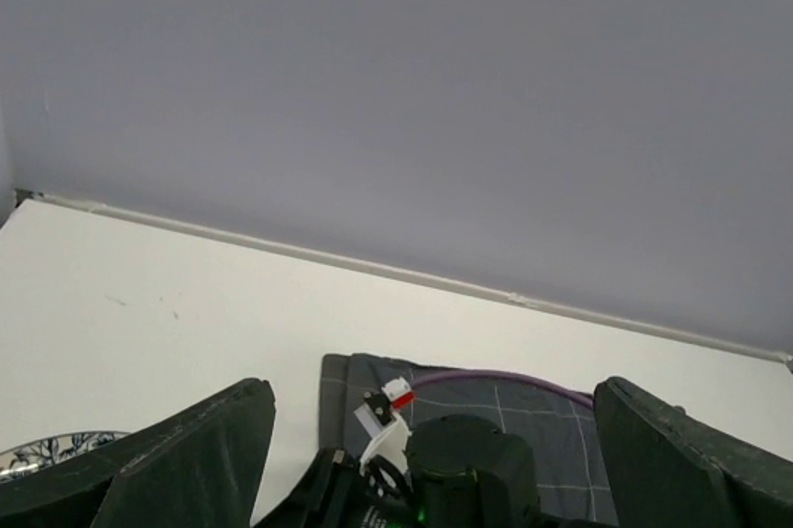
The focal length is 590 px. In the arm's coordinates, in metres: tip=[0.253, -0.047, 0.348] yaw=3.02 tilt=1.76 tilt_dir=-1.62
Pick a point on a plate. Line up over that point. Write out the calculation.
Plate: pixel (20, 462)
Spot straight below the gripper: below the picture
Offset right in the picture ≈ -0.211 m
Offset up in the picture ≈ 0.157 m
Picture right, in the arm's axes = (cos(yaw), sin(yaw)) = (cos(3.02), sin(3.02)) = (-0.993, 0.121)
Picture up, in the arm's axes = (-sin(yaw), cos(yaw)) = (-0.121, -0.993)
Move = offset right * picture right + offset up * picture up = -0.211 * (-0.993, 0.121) + 0.157 * (-0.121, -0.993) = (0.191, -0.181) m
Target = tip + move = (0.253, -0.047) + (0.191, -0.181) = (0.444, -0.228) m
Distance to move = sqrt(0.191^2 + (-0.181)^2) = 0.263 m
Already lined up (within 0.02 m)? 0.263 >= 0.02, so no
